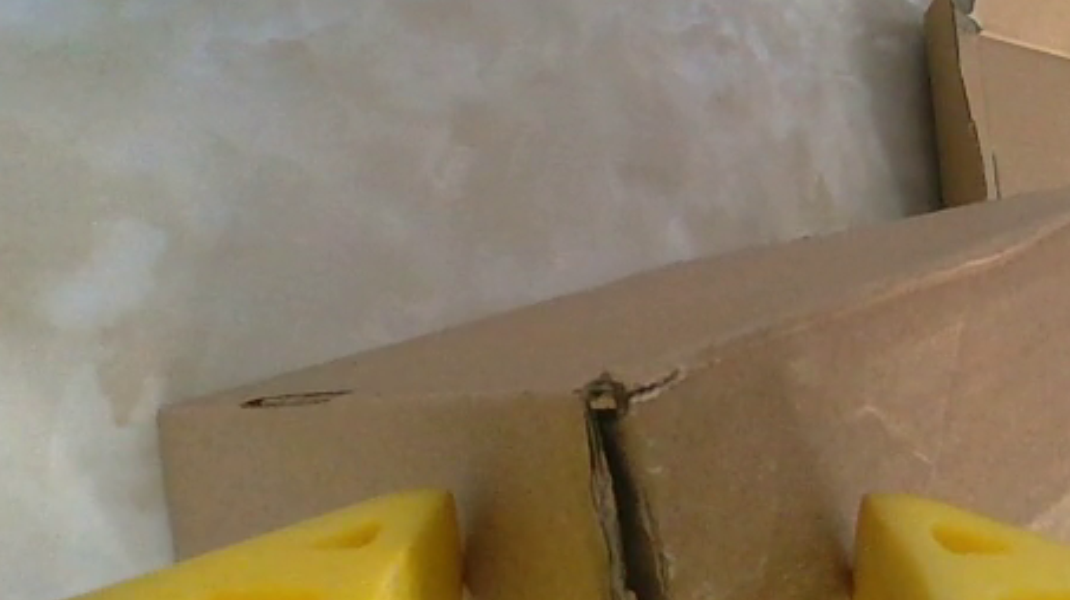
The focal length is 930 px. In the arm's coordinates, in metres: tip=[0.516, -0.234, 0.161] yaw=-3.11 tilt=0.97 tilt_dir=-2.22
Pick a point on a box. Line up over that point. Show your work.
Box: pixel (660, 445)
Going straight down, the gripper lands at: (656, 538)
Offset right in the picture ≈ -0.009 m
Offset up in the picture ≈ 0.009 m
Picture right, in the arm's axes = (cos(yaw), sin(yaw)) = (cos(-3.11), sin(-3.11)) = (-1.000, -0.032)
Picture up, in the arm's axes = (-sin(yaw), cos(yaw)) = (0.032, -1.000)
Move = offset right × picture right + offset up × picture up = -0.009 × (-1.000, -0.032) + 0.009 × (0.032, -1.000) = (0.009, -0.009) m
New position = tip + move = (0.516, -0.234) + (0.009, -0.009) = (0.525, -0.243) m
Distance to move = √(0.009² + (-0.009)²) = 0.013 m
Lined up already (within 0.02 m)? 0.013 < 0.02, so yes
